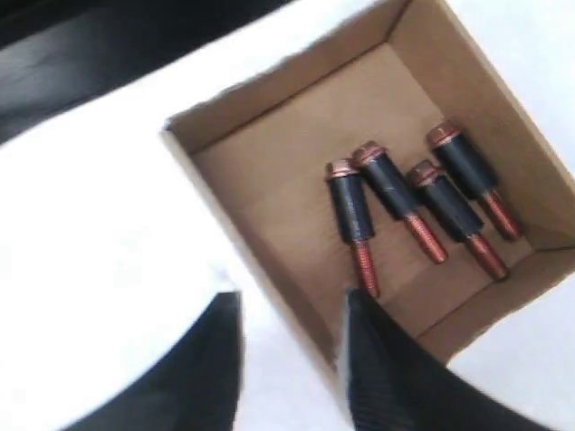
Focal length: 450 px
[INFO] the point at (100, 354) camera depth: 9.5 inches
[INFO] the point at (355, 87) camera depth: 10.9 inches
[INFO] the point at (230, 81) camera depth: 10.5 inches
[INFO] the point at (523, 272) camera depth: 10.3 inches
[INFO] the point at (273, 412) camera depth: 9.8 inches
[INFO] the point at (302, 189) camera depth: 10.4 inches
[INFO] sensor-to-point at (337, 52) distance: 10.3 inches
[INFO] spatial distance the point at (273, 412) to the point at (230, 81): 7.5 inches
